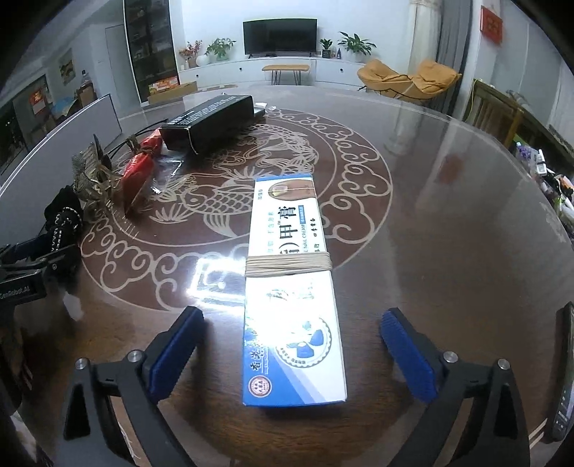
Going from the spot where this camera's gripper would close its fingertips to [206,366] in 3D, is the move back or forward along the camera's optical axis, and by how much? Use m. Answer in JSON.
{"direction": "back", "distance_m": 0.024}

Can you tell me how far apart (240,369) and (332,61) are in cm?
287.7

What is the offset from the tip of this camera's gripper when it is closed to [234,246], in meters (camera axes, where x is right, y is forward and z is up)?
(-0.040, 0.024, 0.037)

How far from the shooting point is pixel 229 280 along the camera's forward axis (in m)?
0.138

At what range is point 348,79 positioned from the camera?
6.623 ft

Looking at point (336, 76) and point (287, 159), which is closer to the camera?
point (287, 159)

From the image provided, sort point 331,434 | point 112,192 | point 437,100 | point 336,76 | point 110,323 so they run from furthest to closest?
point 336,76, point 437,100, point 112,192, point 110,323, point 331,434

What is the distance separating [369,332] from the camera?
117mm

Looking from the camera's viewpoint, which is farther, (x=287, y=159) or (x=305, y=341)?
(x=287, y=159)

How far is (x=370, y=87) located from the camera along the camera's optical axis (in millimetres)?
1441

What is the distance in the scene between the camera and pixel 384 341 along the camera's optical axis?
0.108m

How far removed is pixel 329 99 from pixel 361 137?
0.586 ft

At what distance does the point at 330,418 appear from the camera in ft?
0.290

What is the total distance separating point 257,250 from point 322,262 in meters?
0.035

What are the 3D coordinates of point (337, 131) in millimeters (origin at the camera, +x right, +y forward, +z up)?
(64, 263, 155)

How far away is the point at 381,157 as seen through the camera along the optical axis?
0.229 m

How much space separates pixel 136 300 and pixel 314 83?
2859 mm

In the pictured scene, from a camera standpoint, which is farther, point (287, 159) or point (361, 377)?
point (287, 159)

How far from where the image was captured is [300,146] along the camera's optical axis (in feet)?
0.773

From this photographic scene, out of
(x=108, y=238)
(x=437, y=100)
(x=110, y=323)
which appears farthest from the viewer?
(x=437, y=100)

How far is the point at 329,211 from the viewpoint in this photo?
0.569 feet

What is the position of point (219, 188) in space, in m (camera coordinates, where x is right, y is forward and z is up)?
(-0.065, 0.191, 0.054)

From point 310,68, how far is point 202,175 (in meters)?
2.709

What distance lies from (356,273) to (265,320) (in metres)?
0.074

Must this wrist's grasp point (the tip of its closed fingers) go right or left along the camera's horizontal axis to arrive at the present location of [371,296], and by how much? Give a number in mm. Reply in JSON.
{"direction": "right", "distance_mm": 50}

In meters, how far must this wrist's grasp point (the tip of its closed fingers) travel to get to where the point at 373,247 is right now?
0.074

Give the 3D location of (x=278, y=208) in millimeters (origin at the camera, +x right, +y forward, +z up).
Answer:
(-7, 139, 25)
